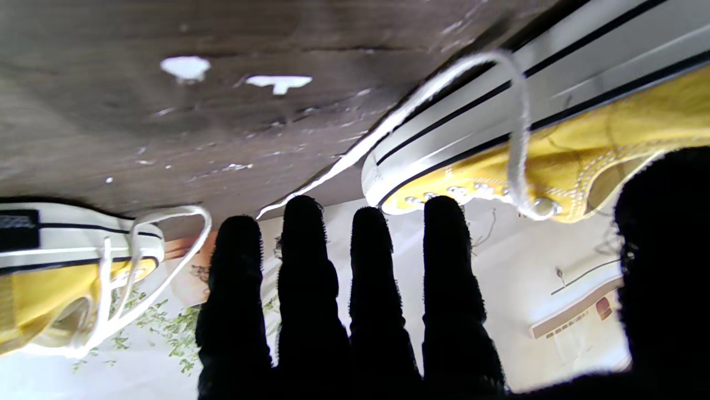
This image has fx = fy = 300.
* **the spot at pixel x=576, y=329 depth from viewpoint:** 25.6 in
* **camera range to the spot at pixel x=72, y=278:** 6.1 in
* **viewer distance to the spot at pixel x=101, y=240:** 6.9 in
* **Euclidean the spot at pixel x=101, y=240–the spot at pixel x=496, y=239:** 25.2 in
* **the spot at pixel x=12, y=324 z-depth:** 5.3 in
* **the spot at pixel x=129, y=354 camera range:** 16.1 in
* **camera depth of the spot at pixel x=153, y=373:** 16.3 in
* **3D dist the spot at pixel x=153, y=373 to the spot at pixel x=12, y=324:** 13.9 in
